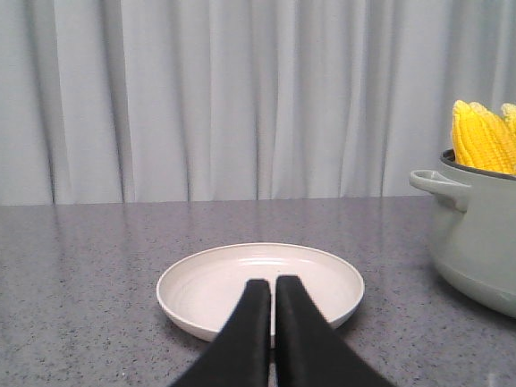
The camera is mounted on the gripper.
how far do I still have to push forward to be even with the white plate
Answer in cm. 27.6 centimeters.
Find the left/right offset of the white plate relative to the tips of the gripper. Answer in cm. Left: 6.5 centimeters.
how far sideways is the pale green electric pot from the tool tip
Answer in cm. Right: 19.5 centimeters.
